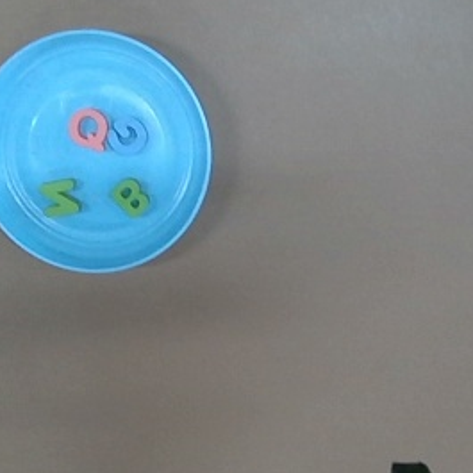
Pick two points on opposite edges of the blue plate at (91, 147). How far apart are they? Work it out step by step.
Physical span ≈ 19.7 cm
Opposite edges: (91, 31), (91, 272)
Span in the image = 272 - 31 = 241 px
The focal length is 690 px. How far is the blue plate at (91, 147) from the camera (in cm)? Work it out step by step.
Depth = focal length * physical span / span in the image = 690 * 19.7 / 241 = 56.4 cm
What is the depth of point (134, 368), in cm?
62.3
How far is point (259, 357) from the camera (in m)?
0.615
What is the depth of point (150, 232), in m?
0.585
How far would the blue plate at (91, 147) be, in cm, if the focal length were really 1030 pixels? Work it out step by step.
Depth = focal length * physical span / span in the image = 1030 * 19.7 / 241 = 84.2 cm
